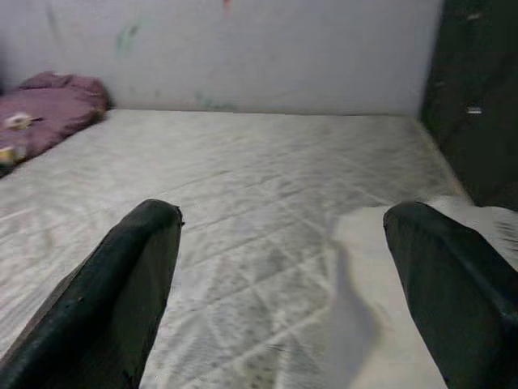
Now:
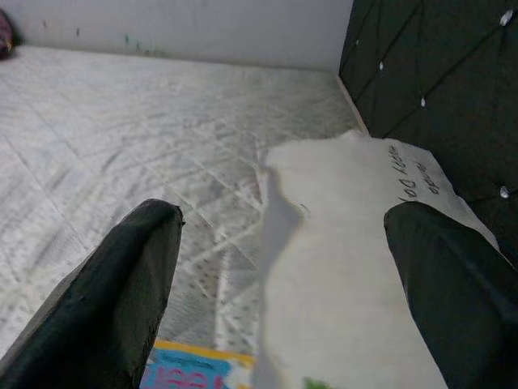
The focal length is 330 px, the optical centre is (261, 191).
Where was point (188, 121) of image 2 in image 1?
[251, 179]
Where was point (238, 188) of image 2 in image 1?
[302, 259]
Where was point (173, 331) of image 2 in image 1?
out of view
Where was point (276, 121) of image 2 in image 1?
[347, 176]
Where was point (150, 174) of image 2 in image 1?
[208, 241]
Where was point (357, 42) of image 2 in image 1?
[441, 83]
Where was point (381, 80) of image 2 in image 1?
[475, 127]
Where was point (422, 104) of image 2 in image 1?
out of view
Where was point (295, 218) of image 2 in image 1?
[372, 328]
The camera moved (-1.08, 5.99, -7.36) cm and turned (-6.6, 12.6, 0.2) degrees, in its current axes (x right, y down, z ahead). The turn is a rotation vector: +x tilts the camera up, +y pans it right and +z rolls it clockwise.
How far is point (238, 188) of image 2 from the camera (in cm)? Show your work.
In image 1: (302, 259)
Lens distortion: small
Corrected for the turn = (302, 259) rotated by (6.6, -12.6, -0.2) degrees = (229, 220)
Parallax in y = 220 - 188 = 32 px
Pixels from centre = 220 - 191 = 29 px
Depth = (focal length × move down - pixels from centre × move ahead) / parallax = (330 × 5.99 - 29 × (-7.36)) / 32 = (1976.7 - (-213.44)) / 32 = 2190.14 / 32 = 68.4 cm
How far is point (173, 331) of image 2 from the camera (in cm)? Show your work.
In image 1: out of view, so can't triangulate
Depth ≈ 43.5 cm
